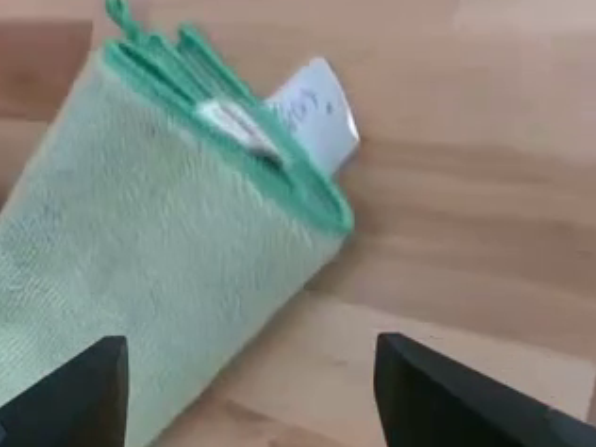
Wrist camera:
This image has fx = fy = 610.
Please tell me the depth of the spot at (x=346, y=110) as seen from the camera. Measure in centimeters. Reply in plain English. Relative to the camera, the spot at (x=346, y=110) sits at a depth of 19.9 cm.
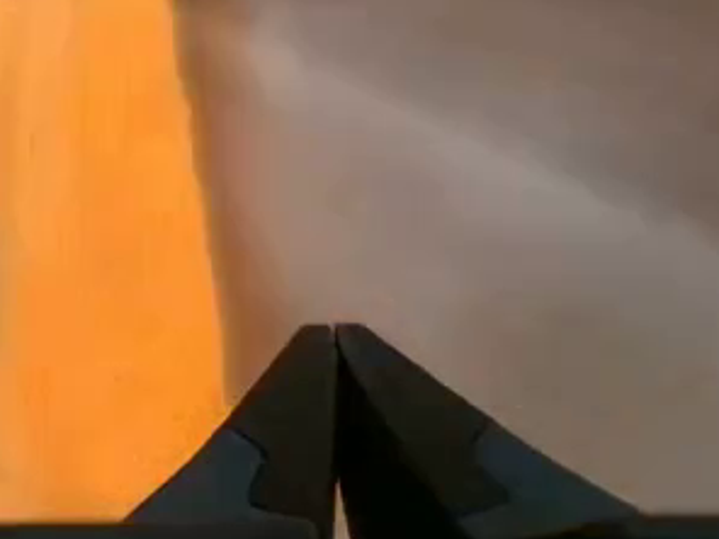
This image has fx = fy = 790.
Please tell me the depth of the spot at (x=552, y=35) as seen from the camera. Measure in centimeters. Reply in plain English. Relative to the camera, the spot at (x=552, y=35) sits at a depth of 12.5 cm.
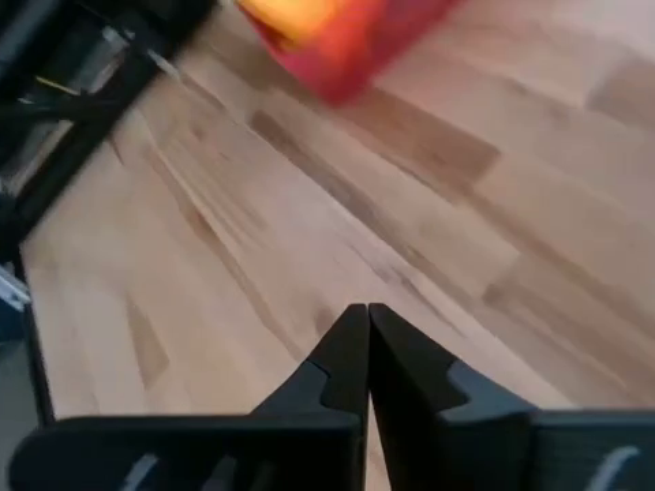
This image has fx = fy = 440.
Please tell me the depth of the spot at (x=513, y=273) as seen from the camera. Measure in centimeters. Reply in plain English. Relative to the camera, the spot at (x=513, y=273) sits at a depth of 23.3 cm.
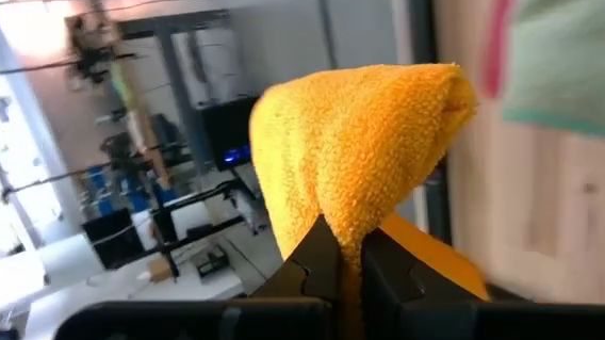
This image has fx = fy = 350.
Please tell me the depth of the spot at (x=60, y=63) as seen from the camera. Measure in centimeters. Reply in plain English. Relative to the camera, the spot at (x=60, y=63) sits at a depth of 326.2 cm.
